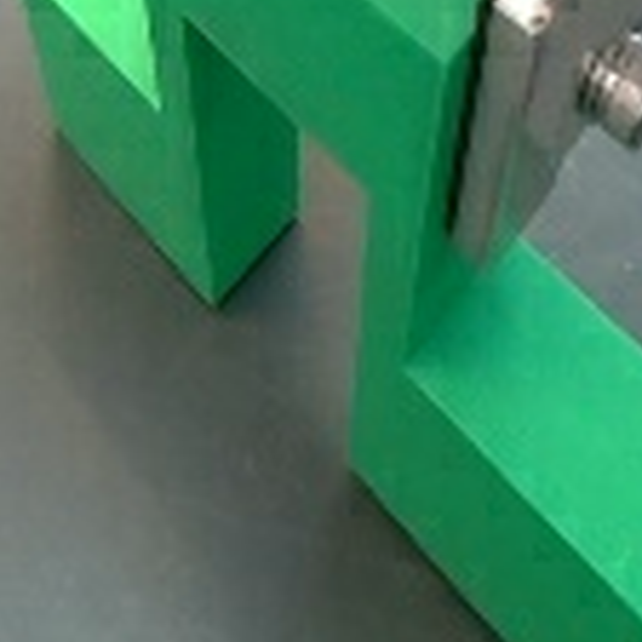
Say the depth of point x=507, y=203.
About 12.7 cm
How far away from the viewer does point x=484, y=541 sit?
About 16.8 cm
Depth-wise, point x=151, y=524 or point x=306, y=31: which comes first?
Point x=306, y=31
Point x=599, y=318 — depth?
About 16.2 cm
Say the depth of point x=249, y=65.
About 14.4 cm
If I'm looking through this camera, how far away is point x=174, y=106?
About 17.2 cm
